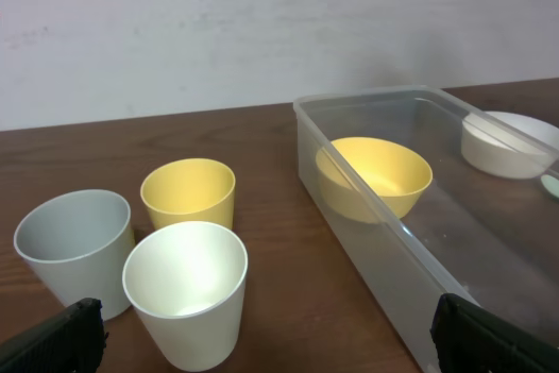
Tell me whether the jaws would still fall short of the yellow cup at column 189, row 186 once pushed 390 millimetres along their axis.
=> Nope.
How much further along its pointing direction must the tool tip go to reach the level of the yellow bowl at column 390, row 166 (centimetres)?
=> 29.1 centimetres.
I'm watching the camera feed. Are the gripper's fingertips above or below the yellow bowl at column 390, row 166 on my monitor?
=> Below.
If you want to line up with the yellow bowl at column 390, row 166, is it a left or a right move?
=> Right.
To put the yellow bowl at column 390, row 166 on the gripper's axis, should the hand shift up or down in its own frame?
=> Down.
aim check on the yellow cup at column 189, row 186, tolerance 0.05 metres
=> Nope.
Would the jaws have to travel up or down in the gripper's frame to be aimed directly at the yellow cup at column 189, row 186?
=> Down.
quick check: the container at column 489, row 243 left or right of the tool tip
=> Right.
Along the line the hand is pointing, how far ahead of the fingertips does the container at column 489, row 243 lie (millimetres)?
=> 211 millimetres.
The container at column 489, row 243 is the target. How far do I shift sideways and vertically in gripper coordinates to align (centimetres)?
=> Right: 22.5 centimetres, down: 12.3 centimetres.
